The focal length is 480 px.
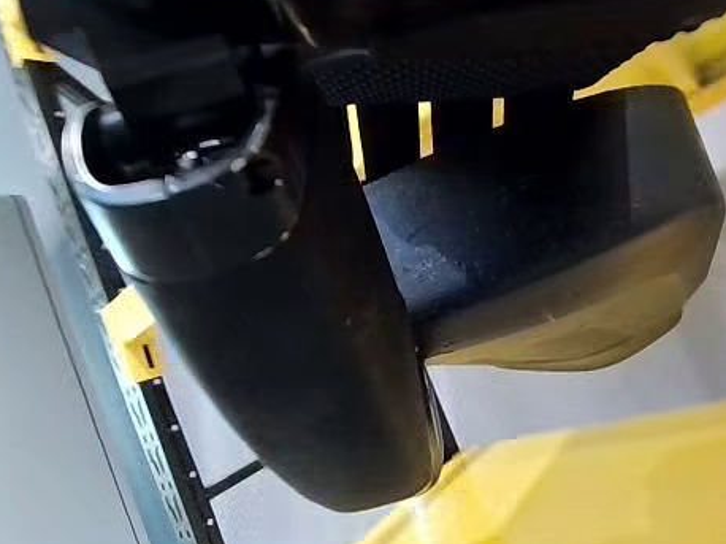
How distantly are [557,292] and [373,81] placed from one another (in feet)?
0.15

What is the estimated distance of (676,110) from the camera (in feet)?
0.26

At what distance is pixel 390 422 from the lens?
79mm

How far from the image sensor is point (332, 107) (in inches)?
2.45

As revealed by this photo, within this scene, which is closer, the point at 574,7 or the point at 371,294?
the point at 574,7

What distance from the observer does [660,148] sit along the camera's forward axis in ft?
0.25

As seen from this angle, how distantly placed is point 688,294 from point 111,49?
3.84 inches

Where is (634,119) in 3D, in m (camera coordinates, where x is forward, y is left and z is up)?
(0.079, -0.048, 0.027)

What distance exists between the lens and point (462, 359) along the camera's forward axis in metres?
0.09

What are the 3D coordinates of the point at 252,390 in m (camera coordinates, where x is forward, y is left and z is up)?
(0.072, 0.016, -0.017)

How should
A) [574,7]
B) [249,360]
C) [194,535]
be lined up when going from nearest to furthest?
[574,7]
[249,360]
[194,535]

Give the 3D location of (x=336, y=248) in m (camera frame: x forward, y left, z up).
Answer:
(0.063, 0.003, 0.003)

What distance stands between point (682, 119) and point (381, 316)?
6.4 centimetres

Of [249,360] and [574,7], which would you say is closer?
[574,7]

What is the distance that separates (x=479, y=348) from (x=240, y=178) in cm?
5.3

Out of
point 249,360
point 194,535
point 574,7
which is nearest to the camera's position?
point 574,7

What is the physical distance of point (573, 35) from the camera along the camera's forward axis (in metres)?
0.05

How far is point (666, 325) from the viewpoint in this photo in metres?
0.10

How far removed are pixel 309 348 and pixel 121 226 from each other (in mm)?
27

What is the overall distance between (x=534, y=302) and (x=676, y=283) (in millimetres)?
26

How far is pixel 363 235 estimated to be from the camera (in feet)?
0.23

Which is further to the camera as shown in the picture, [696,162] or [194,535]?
[194,535]

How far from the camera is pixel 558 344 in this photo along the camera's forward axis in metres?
0.09
